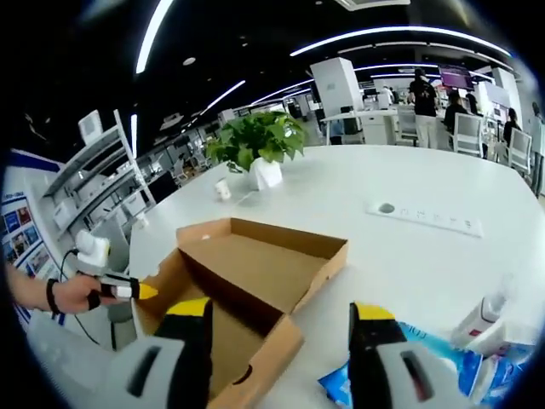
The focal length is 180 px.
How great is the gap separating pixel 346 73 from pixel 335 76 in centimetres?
32.2

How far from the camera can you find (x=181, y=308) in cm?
8.9

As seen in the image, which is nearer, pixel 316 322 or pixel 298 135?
pixel 316 322

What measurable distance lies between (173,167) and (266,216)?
5.943 metres

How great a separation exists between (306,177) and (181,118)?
604.9 cm

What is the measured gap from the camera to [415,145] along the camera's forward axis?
202.2 cm

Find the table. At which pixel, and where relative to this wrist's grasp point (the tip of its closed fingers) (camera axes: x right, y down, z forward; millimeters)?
(410, 187), offset (350, -143, 274)

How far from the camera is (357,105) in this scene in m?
4.052

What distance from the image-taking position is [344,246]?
0.256 meters

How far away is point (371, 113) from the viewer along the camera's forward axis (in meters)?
2.281

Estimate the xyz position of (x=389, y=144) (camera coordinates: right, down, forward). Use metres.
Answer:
(1.829, -1.255, 2.418)

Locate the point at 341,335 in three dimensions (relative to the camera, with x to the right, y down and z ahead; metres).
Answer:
(0.079, 0.151, 0.190)

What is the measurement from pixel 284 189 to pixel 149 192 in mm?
1815

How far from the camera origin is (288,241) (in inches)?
13.44

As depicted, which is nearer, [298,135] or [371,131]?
[298,135]

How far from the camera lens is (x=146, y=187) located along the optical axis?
5.268ft

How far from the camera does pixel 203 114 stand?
16.697ft

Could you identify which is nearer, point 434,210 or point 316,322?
point 316,322
